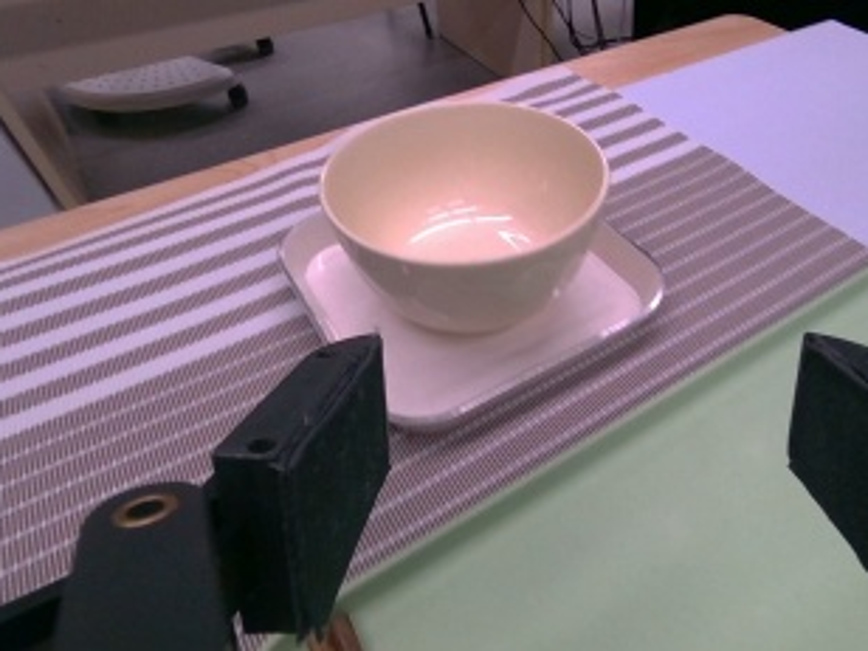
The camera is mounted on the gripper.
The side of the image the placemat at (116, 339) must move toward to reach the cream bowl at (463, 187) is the right.
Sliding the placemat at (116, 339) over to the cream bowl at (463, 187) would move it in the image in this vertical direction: up.
